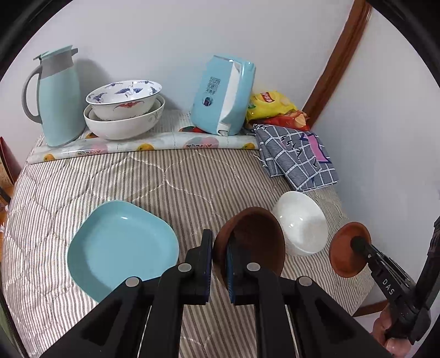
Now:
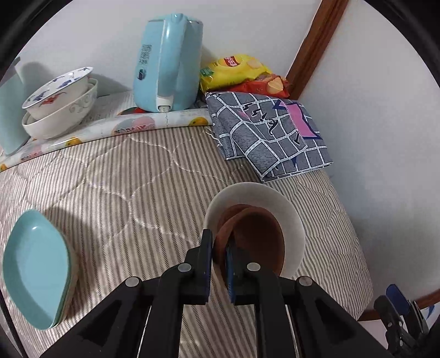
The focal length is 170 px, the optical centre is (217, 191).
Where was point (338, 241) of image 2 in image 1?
hidden
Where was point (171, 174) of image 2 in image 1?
[236, 184]
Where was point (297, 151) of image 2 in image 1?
[315, 172]
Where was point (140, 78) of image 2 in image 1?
[206, 104]
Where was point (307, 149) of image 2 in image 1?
[321, 170]
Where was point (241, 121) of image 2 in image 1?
[283, 150]
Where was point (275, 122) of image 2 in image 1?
[301, 150]
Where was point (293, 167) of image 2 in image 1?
[312, 184]
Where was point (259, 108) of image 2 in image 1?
[291, 139]
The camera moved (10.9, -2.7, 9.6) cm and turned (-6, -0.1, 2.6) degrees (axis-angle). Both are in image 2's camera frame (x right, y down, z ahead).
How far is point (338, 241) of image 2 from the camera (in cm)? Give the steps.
Match in image 1: hidden, so can't triangulate
Depth by eye ≈ 26.5 cm
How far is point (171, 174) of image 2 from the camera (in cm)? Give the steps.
Match in image 1: (236, 184)
Lens distortion: small
Without the rotation = (236, 184) rotated by (6, 0.1, -2.6) degrees = (236, 165)
Parallax in x = 236 − 171 = 65 px
Pixels from centre = 236 − 217 = 19 px
Depth = (focal length × move right − pixels from centre × move ahead) ÷ parallax = (170 × 10.9 − 19 × 9.6) ÷ 65 = (1853 − 182.4) ÷ 65 = 1670.6 ÷ 65 = 25.7 cm
